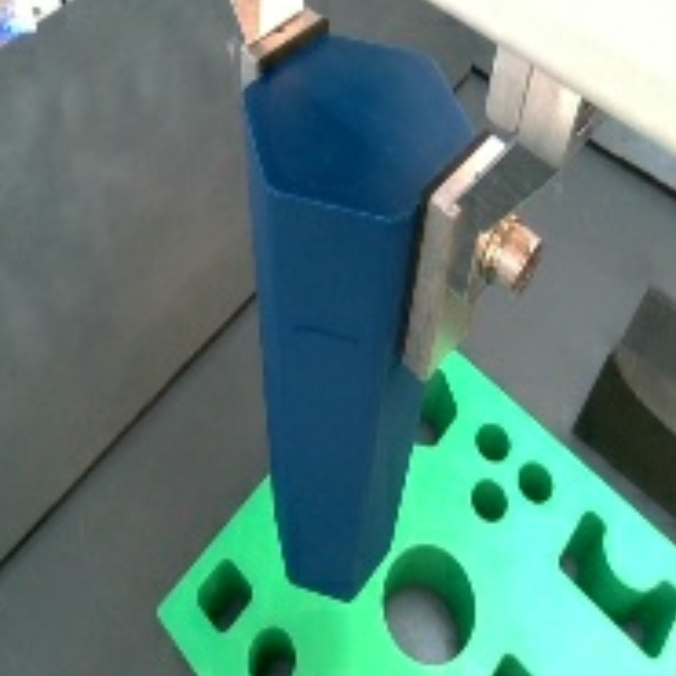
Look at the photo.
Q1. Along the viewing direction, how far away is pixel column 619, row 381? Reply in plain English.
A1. Depth: 383 millimetres.

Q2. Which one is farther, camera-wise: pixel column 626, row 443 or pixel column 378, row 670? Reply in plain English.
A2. Looks like pixel column 626, row 443.

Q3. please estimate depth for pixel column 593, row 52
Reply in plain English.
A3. The camera is 73 millimetres from pixel column 593, row 52.

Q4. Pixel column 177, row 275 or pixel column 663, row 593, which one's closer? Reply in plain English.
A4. pixel column 663, row 593

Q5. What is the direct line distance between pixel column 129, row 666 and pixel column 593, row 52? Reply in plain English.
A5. Around 373 millimetres.

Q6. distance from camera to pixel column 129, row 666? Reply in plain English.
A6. I'd estimate 352 millimetres.

